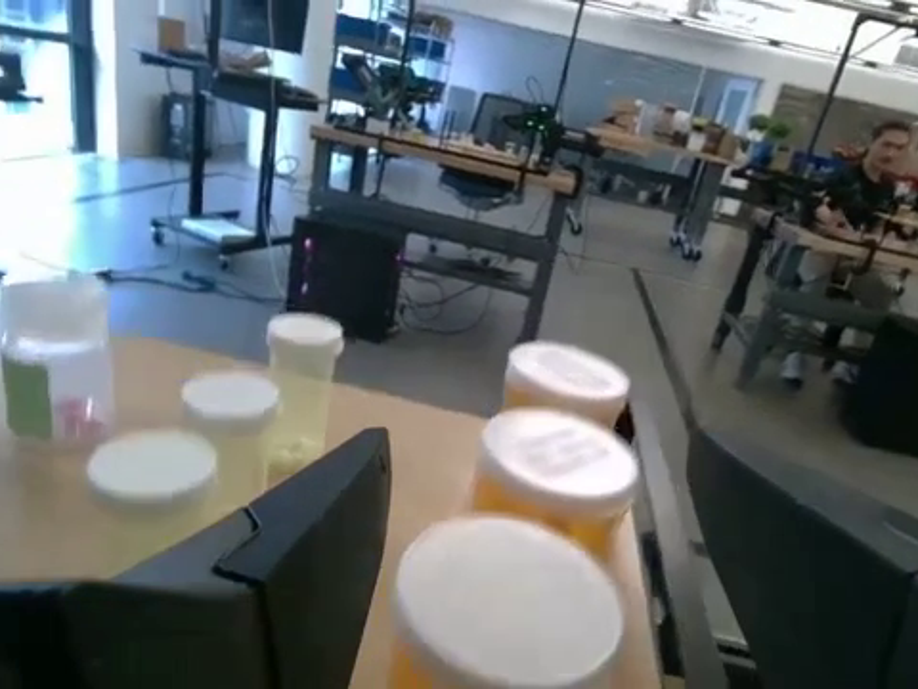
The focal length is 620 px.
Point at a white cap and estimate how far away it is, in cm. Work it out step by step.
Pixel: (505, 600)
Opposite edges: (394, 602), (618, 602)
Apparent span = 618 - 394 = 224 px
True span: about 4.6 cm
Distance = focal length * true span / apparent span = 620 * 4.6 / 224 = 12.7 cm
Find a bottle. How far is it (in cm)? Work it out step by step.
Pixel: (54, 305)
Opposite edges: (52, 274), (61, 440)
Apparent span = sqrt((61 - 52)^2 + (440 - 274)^2) = 166 px
True span: about 6.2 cm
Distance = focal length * true span / apparent span = 620 * 6.2 / 166 = 23.2 cm
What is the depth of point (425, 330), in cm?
295.5
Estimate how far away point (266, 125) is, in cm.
314.9
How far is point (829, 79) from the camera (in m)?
4.280
